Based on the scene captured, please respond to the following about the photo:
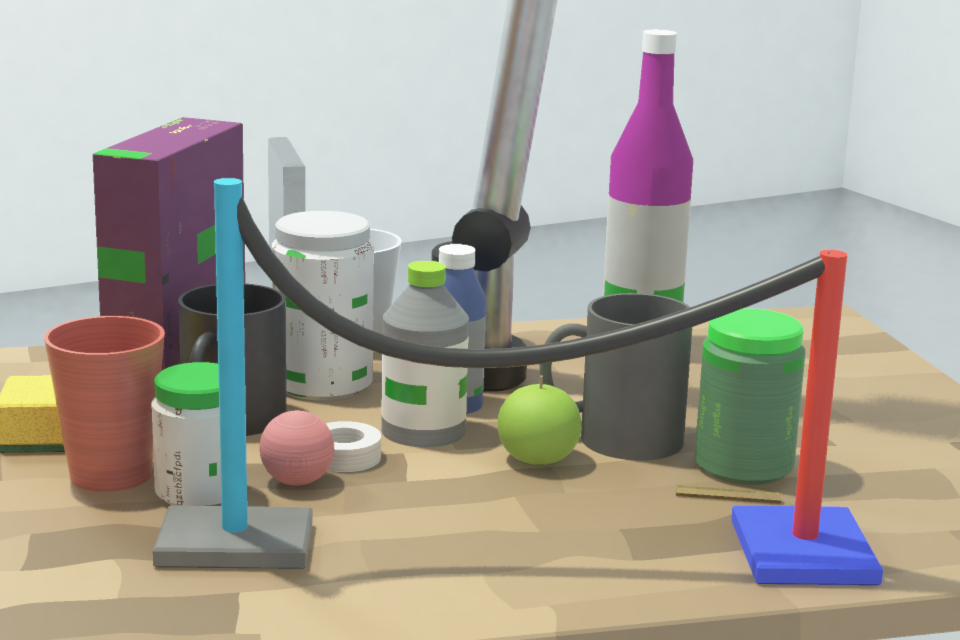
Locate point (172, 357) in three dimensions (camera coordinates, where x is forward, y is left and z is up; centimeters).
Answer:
(141.2, 26.2, -3.2)

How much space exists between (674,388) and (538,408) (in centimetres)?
11.6

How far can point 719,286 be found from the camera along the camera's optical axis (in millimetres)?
4275

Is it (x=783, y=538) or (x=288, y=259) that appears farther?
(x=288, y=259)

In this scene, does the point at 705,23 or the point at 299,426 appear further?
the point at 705,23

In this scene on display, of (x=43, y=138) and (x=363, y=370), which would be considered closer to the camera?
(x=363, y=370)

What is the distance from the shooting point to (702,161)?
501.8 cm

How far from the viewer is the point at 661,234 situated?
1.51 meters

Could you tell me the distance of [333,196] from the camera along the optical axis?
4.43 metres

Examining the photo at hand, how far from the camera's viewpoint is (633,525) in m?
1.21

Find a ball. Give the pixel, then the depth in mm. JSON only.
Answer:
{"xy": [297, 448], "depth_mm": 1231}

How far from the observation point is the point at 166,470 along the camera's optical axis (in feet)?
3.96

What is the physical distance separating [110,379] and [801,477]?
0.50m

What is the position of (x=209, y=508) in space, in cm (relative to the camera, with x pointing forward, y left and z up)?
(118.5, 19.3, -13.5)

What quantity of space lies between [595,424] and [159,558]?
15.06 inches

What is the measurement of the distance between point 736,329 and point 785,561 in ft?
0.68

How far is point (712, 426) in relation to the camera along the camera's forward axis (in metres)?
1.28

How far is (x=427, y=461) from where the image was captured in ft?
4.31
